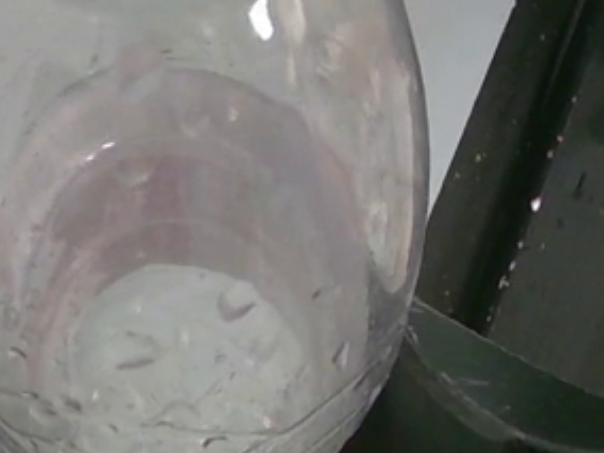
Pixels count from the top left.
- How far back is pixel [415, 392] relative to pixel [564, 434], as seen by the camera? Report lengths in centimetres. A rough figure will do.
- ~2cm
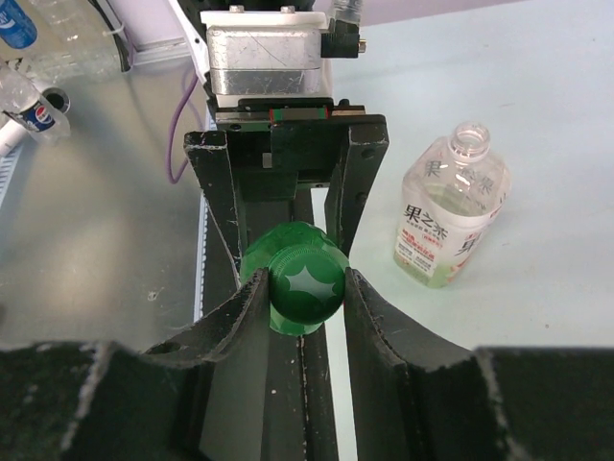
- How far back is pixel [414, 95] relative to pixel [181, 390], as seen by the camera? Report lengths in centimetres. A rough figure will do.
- ~55cm
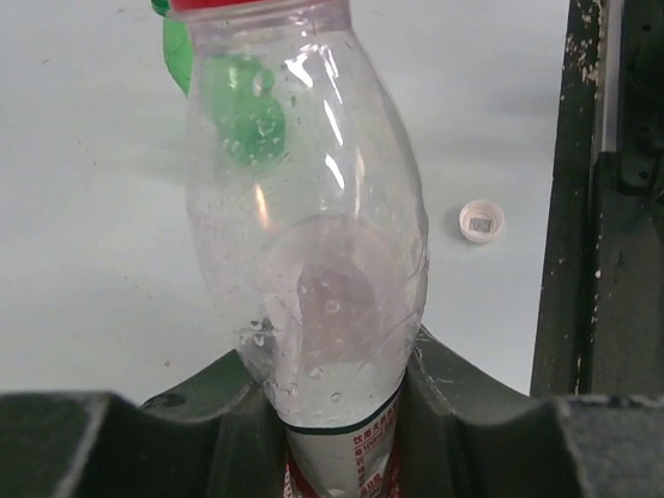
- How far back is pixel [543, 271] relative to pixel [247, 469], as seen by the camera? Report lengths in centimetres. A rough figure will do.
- ~24cm
